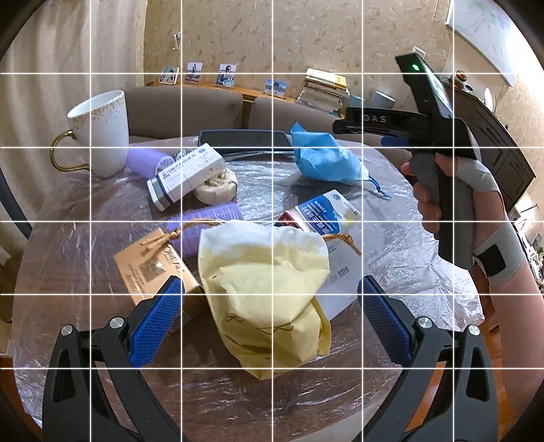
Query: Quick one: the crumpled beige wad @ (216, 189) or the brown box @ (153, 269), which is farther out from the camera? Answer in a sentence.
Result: Of the brown box @ (153, 269) and the crumpled beige wad @ (216, 189), the one with the larger depth is the crumpled beige wad.
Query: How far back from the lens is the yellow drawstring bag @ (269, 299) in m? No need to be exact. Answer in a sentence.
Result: The range from the camera to the yellow drawstring bag @ (269, 299) is 0.11 metres.
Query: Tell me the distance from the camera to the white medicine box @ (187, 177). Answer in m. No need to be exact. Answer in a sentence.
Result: From the lens, the white medicine box @ (187, 177) is about 0.22 metres away.
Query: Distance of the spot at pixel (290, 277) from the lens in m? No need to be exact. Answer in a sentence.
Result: In this image, the depth of the spot at pixel (290, 277) is roughly 0.12 metres.
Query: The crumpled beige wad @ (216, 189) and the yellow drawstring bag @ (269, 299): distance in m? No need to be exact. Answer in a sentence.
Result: The real-world distance between the crumpled beige wad @ (216, 189) and the yellow drawstring bag @ (269, 299) is approximately 0.16 metres.
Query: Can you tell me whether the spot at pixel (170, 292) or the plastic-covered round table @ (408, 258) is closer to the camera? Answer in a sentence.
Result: Between the spot at pixel (170, 292) and the plastic-covered round table @ (408, 258), the one that comes first in depth is the spot at pixel (170, 292).
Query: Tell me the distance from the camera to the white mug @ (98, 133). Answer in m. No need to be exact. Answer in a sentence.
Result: The distance between the lens and the white mug @ (98, 133) is 0.17 metres.
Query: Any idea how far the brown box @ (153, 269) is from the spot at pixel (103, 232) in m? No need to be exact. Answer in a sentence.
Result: A string stretched from the brown box @ (153, 269) to the spot at pixel (103, 232) would measure 0.13 metres.
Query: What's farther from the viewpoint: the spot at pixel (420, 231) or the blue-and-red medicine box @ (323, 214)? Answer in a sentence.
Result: Of the pair the spot at pixel (420, 231) and the blue-and-red medicine box @ (323, 214), the one farther out is the spot at pixel (420, 231).
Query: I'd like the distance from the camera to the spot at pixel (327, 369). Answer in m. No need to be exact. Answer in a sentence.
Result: The image puts the spot at pixel (327, 369) at a depth of 0.14 metres.
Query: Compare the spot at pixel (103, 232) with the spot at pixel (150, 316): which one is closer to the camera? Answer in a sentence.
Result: Between the spot at pixel (103, 232) and the spot at pixel (150, 316), the one that comes first in depth is the spot at pixel (150, 316).
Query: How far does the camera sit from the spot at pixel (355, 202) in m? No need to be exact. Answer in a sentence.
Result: From where the picture was taken, the spot at pixel (355, 202) is about 0.29 metres away.
